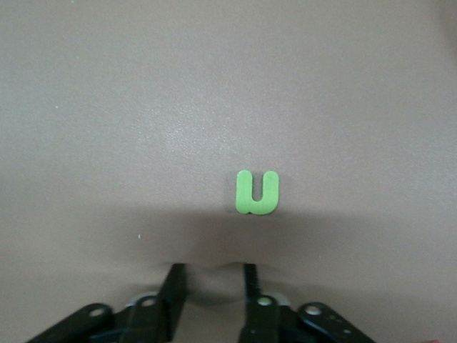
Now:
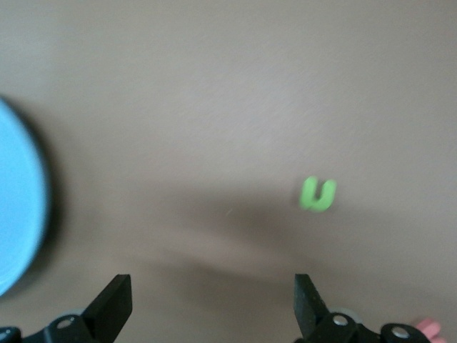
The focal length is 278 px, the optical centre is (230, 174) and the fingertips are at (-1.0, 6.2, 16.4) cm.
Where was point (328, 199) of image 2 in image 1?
[272, 197]
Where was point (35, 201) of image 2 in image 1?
out of view
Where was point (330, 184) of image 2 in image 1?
[270, 177]
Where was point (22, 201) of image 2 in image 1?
out of view
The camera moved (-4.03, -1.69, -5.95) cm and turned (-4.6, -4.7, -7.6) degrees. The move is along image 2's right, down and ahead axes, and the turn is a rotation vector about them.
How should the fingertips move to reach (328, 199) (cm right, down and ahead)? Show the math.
Same point in image 1: (272, 197)
Lens distortion: small
Without the rotation = (272, 197) rotated by (4.6, 4.7, 7.6) degrees = (293, 182)
Parallax in x = 293 − 328 = -35 px
Pixels from centre = 293 − 230 = 63 px
Depth = (focal length × move right − pixels from centre × move ahead) ÷ parallax = (278 × (-4.03) − 63 × (-5.95)) ÷ (-35) = (-1120.34 − (-374.85)) ÷ (-35) = -745.49 ÷ (-35) = 21.3 cm
Right of the camera = (x − centre x) × depth ÷ focal length = (328 − 230) × 21.3 ÷ 278 = 7.5 cm
Down from the camera = (y − centre y) × depth ÷ focal length = (199 − 174) × 21.3 ÷ 278 = 1.9 cm
Offset = (right, down, depth) − fingertips = (7.5, 1.9, 21.3) − (-1.0, 6.2, 16.4) = (8.5, -4.3, 4.9) cm
Between the fingers? no
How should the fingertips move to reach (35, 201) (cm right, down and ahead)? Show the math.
Same point in image 1: out of view, so can't triangulate
Depth ≈ 21.2 cm
Right of the camera ≈ -15.1 cm
Down from the camera ≈ 2.1 cm
Offset = (right, down, depth) − fingertips = (-15.1, 2.1, 21.2) − (-1.0, 6.2, 16.4) = (-14.1, -4.1, 4.8) cm
Between the fingers? no
